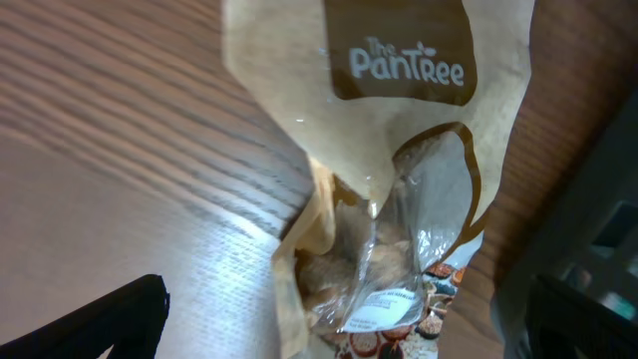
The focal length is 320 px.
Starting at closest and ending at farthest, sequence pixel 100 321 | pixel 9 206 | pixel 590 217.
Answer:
pixel 100 321 → pixel 590 217 → pixel 9 206

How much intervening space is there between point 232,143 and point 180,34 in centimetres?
6.2

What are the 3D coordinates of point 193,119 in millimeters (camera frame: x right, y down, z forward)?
(-71, -33, 180)

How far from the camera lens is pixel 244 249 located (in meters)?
0.203

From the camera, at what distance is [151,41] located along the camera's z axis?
0.169m

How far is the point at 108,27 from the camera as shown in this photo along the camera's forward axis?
0.166m

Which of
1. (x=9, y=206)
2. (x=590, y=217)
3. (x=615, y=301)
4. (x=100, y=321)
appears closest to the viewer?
(x=100, y=321)

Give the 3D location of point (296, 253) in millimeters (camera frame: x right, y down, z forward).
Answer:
(-13, 39, 169)

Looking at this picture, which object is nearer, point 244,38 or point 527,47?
point 244,38

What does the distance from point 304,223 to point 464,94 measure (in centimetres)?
10.6

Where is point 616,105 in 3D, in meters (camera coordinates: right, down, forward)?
(0.167, -0.042, 0.182)

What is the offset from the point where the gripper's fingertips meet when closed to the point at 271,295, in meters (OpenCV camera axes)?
(-0.032, 0.043, 0.118)

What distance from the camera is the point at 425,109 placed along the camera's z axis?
13.5 cm

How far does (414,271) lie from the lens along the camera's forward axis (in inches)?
6.78

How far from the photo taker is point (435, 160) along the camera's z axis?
0.502 ft

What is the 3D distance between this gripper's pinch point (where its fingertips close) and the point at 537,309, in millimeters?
58

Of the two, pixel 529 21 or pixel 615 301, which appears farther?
pixel 529 21

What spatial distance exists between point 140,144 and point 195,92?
4.5 cm

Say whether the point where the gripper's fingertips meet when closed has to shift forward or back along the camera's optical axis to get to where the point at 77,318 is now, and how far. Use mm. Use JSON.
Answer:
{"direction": "back", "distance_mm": 33}

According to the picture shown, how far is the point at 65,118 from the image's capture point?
0.179 metres

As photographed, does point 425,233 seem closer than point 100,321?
No

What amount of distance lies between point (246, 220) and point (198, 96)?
7.7 cm

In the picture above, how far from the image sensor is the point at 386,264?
158mm

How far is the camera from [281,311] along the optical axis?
16.5 centimetres

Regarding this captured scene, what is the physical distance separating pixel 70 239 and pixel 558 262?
0.925ft

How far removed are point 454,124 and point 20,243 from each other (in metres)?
0.261

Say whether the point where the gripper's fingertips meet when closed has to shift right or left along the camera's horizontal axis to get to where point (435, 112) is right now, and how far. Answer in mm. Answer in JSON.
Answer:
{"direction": "right", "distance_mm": 49}
